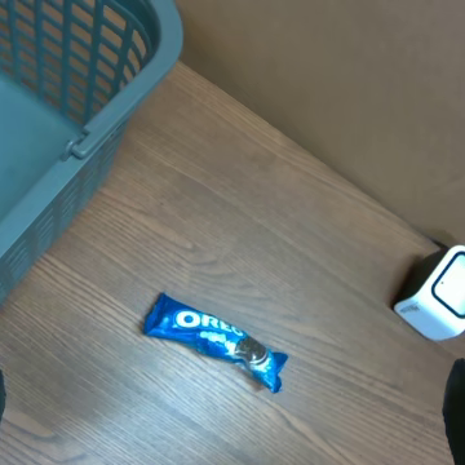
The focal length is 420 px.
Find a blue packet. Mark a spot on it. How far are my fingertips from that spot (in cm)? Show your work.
Where the fingertips would meet: pixel (215, 383), depth ≈ 9.5 cm
Blue packet: pixel (178, 323), depth ≈ 51.6 cm
Ahead = object depth − fingertip depth = 51.6 − 9.5 = 42.1 cm
Right of the fingertips ≈ -4.9 cm
Down from the fingertips ≈ 7.5 cm
Distance = √(ahead² + right² + down²) = √(42.1² + (-4.9)² + 7.5²) = 43.0 cm
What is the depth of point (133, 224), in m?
0.57
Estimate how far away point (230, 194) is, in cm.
63.1
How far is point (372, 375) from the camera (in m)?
0.61
